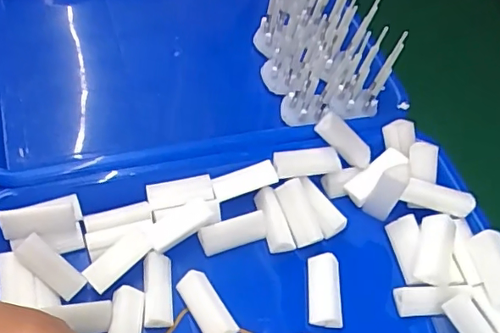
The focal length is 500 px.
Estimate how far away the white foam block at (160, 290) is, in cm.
31.9
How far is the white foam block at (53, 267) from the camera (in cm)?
31.0
